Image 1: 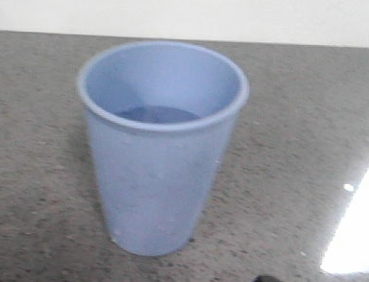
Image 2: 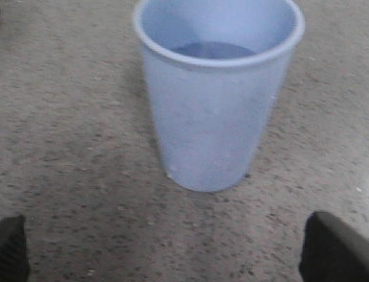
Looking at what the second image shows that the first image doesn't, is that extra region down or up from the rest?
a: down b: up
a
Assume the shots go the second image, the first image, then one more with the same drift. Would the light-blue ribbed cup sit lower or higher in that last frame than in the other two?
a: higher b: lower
b
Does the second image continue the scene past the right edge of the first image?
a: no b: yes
a
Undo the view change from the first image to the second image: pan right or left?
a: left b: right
b
